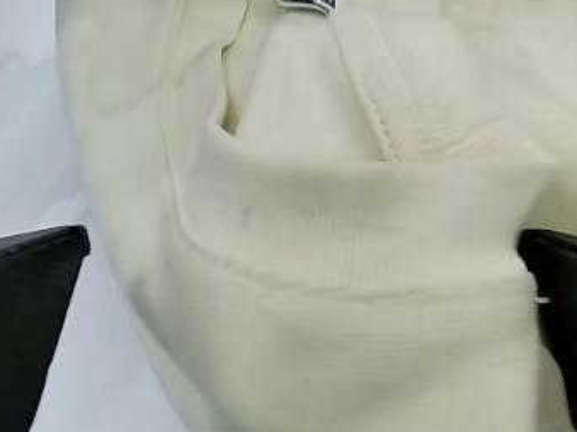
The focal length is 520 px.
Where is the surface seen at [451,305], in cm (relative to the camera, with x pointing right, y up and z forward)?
(2.4, -1.3, 7.6)

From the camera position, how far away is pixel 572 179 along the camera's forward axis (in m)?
0.09

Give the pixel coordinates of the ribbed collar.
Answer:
[411,26]

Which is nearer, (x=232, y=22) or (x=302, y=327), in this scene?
(x=302, y=327)

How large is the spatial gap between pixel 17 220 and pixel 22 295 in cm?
16.1

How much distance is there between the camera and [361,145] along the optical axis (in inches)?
4.17

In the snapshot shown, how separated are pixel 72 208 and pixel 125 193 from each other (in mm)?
89

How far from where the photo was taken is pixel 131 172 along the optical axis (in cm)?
13.1

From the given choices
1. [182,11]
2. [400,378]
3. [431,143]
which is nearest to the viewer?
[400,378]

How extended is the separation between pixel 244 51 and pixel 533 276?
0.10m

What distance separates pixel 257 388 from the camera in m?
0.09

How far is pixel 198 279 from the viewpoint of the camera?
95mm

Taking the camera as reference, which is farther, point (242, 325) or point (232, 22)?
point (232, 22)

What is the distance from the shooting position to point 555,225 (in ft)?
0.29

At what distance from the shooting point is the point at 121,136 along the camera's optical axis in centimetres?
13.7

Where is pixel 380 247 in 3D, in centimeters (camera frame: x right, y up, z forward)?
(1.5, -0.5, 8.2)

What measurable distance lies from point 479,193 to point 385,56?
0.05 meters

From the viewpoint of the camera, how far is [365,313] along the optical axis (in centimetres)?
7.8
